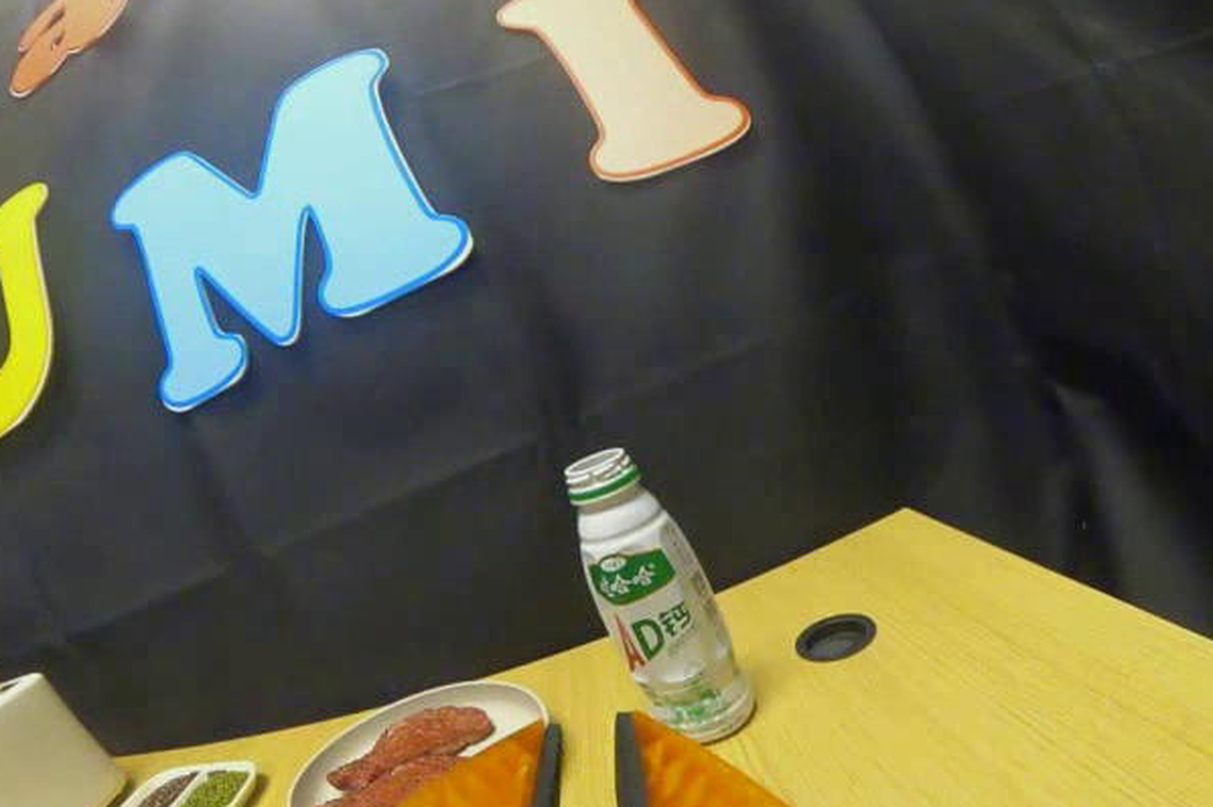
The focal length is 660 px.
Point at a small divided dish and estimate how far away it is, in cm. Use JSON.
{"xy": [179, 799], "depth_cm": 42.1}
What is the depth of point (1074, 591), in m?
0.322
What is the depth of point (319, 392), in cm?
57.6
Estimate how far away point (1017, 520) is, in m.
0.614
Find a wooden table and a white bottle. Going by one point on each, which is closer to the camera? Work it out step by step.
Wooden table: at (1096, 797), depth ~ 17.7 cm
White bottle: at (666, 603), depth ~ 32.1 cm
Depths: 17.7 < 32.1
Closer: wooden table
